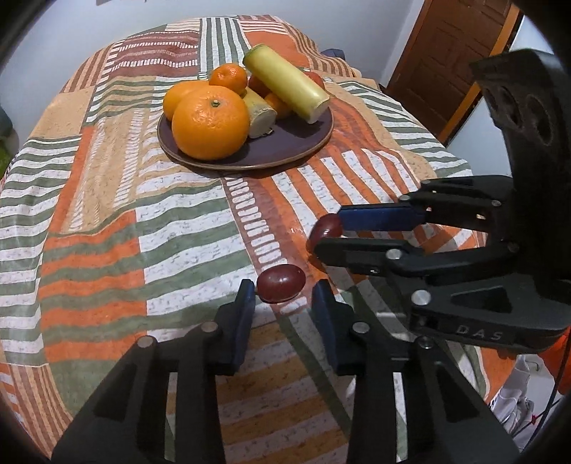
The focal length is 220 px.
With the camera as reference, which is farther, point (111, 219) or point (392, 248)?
point (111, 219)

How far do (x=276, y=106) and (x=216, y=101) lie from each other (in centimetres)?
8.0

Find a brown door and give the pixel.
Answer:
(439, 61)

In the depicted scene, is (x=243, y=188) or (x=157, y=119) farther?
(x=157, y=119)

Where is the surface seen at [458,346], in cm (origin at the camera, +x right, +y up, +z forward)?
(11.0, -7.4, 9.2)

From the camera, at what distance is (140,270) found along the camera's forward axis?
0.122 metres

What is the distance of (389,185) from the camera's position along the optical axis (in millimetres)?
183

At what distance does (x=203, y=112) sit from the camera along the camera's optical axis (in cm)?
13.4

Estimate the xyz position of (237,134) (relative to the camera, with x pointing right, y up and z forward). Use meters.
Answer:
(-0.037, 0.073, 0.153)

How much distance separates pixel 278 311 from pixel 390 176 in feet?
0.520

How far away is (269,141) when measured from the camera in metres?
0.200

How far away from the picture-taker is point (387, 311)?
0.119 m

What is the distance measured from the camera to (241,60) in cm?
31.0

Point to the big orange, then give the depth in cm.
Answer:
[211,121], 13.7 cm

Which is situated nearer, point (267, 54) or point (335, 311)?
point (335, 311)

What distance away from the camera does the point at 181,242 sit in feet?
0.436

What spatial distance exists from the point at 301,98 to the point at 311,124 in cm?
4.3

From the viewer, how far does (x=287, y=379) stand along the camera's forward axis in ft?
0.287

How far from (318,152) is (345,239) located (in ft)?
0.363
